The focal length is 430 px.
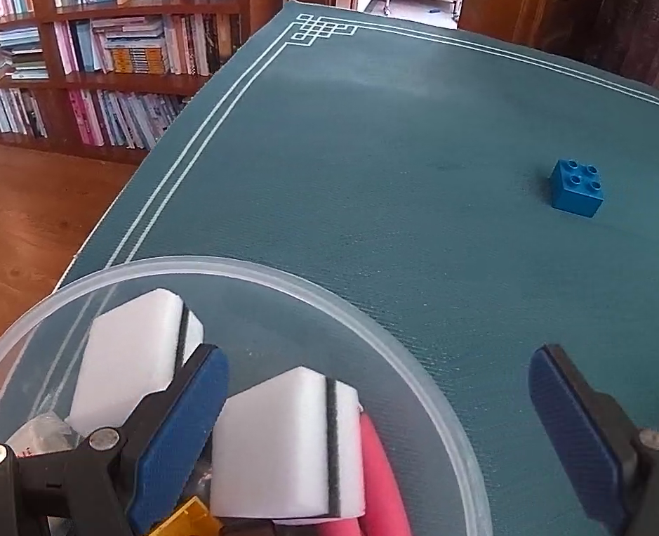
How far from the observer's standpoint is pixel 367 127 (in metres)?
0.304

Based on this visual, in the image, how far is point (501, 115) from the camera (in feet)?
1.061

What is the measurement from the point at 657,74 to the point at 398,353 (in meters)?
0.670

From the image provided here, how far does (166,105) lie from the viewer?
1222mm

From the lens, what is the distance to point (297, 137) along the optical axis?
295mm

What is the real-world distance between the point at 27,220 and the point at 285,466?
150.3 centimetres

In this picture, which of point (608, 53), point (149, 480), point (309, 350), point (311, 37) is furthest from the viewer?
point (608, 53)

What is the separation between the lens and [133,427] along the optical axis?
7.8 cm

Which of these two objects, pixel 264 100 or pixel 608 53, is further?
pixel 608 53

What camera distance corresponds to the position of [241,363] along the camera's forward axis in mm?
192

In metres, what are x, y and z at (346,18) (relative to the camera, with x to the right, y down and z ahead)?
(0.013, -0.286, 0.437)

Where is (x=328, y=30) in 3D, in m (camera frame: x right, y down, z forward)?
(-0.006, -0.255, 0.415)

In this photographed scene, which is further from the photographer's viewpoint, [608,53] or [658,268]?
[608,53]

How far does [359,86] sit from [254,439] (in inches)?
11.80

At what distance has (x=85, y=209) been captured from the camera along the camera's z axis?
1244mm

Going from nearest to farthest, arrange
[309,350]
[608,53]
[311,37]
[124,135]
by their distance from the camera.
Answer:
[309,350], [311,37], [608,53], [124,135]

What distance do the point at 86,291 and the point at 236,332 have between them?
73 mm

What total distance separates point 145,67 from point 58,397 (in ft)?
4.124

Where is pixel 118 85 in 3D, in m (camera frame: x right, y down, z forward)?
(-0.684, -0.555, 1.161)

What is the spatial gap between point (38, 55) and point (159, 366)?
1.580 m

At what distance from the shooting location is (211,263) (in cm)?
18.5

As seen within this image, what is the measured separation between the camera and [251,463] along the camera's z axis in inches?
5.03

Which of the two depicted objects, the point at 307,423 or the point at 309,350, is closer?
the point at 307,423
